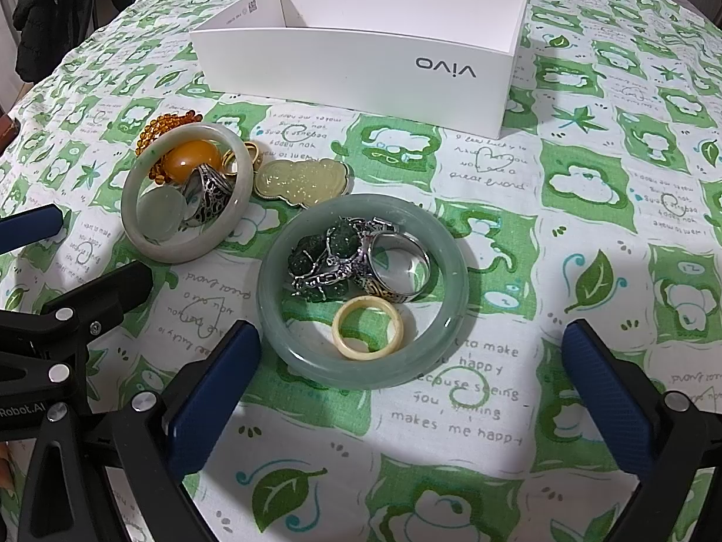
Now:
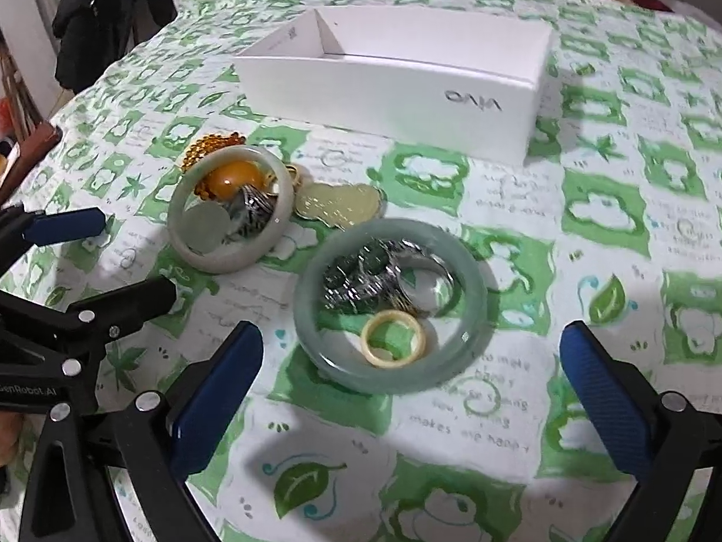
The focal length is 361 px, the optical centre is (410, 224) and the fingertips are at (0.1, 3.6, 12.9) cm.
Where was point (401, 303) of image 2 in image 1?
[374, 287]
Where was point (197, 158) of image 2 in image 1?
[151, 139]
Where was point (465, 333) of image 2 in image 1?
[448, 320]
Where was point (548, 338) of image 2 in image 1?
[535, 320]
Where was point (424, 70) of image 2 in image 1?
[392, 37]
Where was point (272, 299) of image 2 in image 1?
[234, 288]
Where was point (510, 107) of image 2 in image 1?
[486, 74]
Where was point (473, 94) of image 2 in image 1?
[445, 61]
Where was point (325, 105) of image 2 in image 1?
[287, 78]
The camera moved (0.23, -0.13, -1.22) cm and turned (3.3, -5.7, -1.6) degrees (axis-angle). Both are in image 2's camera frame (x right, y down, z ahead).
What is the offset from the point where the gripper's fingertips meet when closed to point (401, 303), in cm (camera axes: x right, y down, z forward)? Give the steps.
Same point in image 1: (374, 287)
Lens distortion: small
Without the rotation = (374, 287) rotated by (-3.3, 5.7, 1.6) degrees = (408, 308)
Shift in x = 408 - 401 = 7 px, too small to triangulate
Depth ≈ 12.8 cm
Right of the camera = (x - centre x) * depth / focal length = (401 - 410) * 12.8 / 361 = -0.3 cm
Down from the camera = (y - centre y) * depth / focal length = (303 - 224) * 12.8 / 361 = 2.8 cm
From the fingertips = (right, down, depth) - fingertips = (-0.3, 2.8, 12.8) - (0.1, 3.6, 12.9) = (-0.4, -0.8, -0.1) cm
Would closing now pinch that exact spot? yes
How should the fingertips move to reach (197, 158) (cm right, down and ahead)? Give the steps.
Same point in image 1: (151, 139)
Lens distortion: too large to triangulate
Depth ≈ 17.6 cm
Right of the camera ≈ -12.0 cm
Down from the camera ≈ -3.7 cm
From the fingertips = (right, down, depth) - fingertips = (-12.0, -3.7, 17.6) - (0.1, 3.6, 12.9) = (-12.1, -7.3, 4.7) cm
Would closing now pinch that exact spot? no
